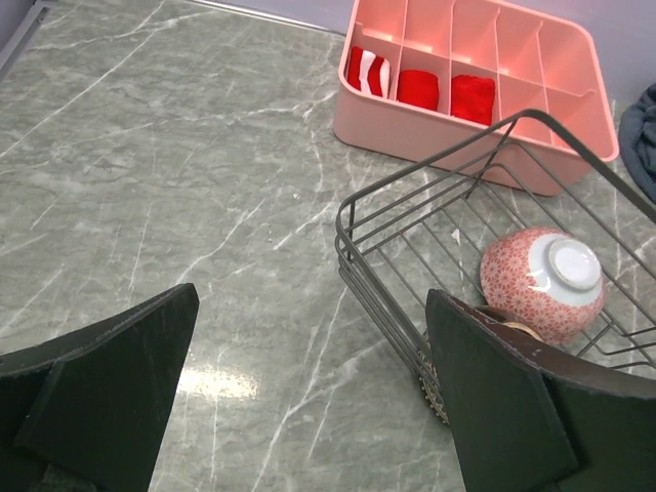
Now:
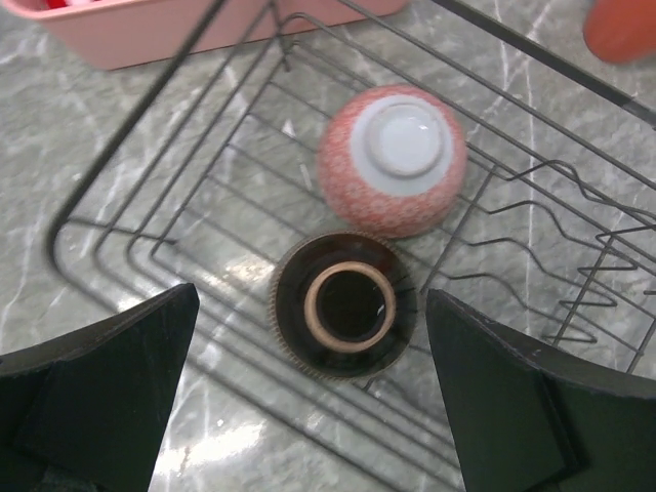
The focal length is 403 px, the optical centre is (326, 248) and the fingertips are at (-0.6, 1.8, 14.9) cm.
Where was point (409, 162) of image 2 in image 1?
[575, 278]
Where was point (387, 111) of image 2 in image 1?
[562, 241]
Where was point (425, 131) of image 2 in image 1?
[589, 263]
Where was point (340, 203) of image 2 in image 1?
[501, 293]
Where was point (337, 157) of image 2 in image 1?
[515, 258]
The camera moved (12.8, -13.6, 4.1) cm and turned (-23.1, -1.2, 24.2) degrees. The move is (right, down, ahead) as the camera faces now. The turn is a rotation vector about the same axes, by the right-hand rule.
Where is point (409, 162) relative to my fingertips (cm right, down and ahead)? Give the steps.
Same point in image 1: (575, 278)
Lens distortion: small
With the camera's turn undone = (575, 278) rotated by (23.1, 1.2, -24.2) degrees = (568, -10)
Shift in y = -10 - 162 = -172 px
Pixels from centre = -10 - 248 = -258 px
Depth = (focal length × move down - pixels from centre × move ahead) / shift = (403 × (-13.6) - (-258) × 4.1) / (-172) = (-5480.8 - (-1057.8)) / (-172) = -4423 / (-172) = 25.7 cm
Right of the camera = (x - centre x) × depth / focal length = (409 - 326) × 25.7 / 403 = 5.3 cm
Down from the camera = (y - centre y) × depth / focal length = (162 - 248) × 25.7 / 403 = -5.5 cm
From the fingertips = (right, down, depth) - fingertips = (5.3, -5.5, 25.7) - (-0.6, 1.8, 14.9) = (5.9, -7.3, 10.8) cm
Would the fingertips close on that exact spot? no
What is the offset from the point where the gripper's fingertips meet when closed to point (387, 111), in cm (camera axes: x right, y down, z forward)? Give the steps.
Same point in image 1: (562, 241)
Lens distortion: small
With the camera's turn undone = (562, 241) rotated by (23.1, 1.2, -24.2) degrees = (545, -49)
Shift in y = -49 - 111 = -160 px
Pixels from centre = -49 - 248 = -297 px
Depth = (focal length × move down - pixels from centre × move ahead) / shift = (403 × (-13.6) - (-297) × 4.1) / (-160) = (-5480.8 - (-1217.7)) / (-160) = -4263.1 / (-160) = 26.6 cm
Right of the camera = (x - centre x) × depth / focal length = (387 - 326) × 26.6 / 403 = 4.0 cm
Down from the camera = (y - centre y) × depth / focal length = (111 - 248) × 26.6 / 403 = -9.0 cm
From the fingertips = (right, down, depth) - fingertips = (4.0, -9.0, 26.6) - (-0.6, 1.8, 14.9) = (4.6, -10.8, 11.7) cm
Would the fingertips close on that exact spot? no
